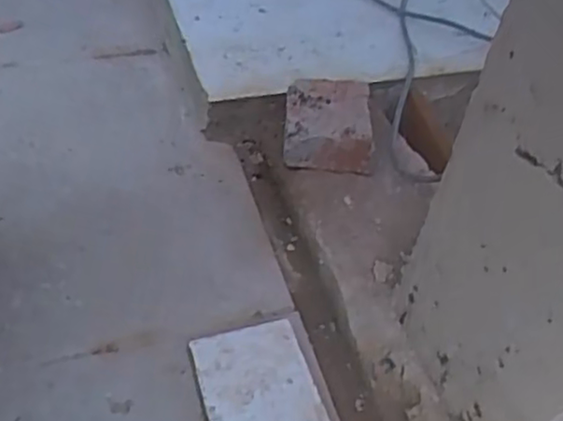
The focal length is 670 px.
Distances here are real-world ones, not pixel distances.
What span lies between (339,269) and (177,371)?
0.160m

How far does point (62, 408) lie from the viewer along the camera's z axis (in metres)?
0.514

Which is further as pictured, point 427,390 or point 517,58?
point 427,390

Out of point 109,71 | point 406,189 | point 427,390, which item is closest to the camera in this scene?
point 427,390

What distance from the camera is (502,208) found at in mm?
387

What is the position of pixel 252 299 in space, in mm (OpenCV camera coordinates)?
(-26, 79, 593)

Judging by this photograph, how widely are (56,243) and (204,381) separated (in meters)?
0.209

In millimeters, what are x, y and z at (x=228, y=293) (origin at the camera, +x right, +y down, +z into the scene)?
(-47, 74, 596)

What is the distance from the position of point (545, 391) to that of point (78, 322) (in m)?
0.379

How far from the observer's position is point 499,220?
39.1 centimetres

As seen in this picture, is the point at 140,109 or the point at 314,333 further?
the point at 140,109

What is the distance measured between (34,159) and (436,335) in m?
0.453

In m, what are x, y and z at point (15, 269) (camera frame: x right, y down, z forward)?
(-0.239, 0.053, 0.602)

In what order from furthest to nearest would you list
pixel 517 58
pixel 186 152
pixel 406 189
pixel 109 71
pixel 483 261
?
pixel 109 71, pixel 186 152, pixel 406 189, pixel 483 261, pixel 517 58

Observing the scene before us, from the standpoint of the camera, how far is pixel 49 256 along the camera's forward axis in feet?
2.020

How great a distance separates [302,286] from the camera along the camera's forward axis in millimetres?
622

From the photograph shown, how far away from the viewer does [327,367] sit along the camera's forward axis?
0.570 m

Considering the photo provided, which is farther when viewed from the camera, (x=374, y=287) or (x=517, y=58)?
(x=374, y=287)

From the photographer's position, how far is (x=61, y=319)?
1.883 ft

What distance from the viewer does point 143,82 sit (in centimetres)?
79.2

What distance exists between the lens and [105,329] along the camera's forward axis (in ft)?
1.858

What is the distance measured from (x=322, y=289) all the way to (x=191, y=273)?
12.1cm

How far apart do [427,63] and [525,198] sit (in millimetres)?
421
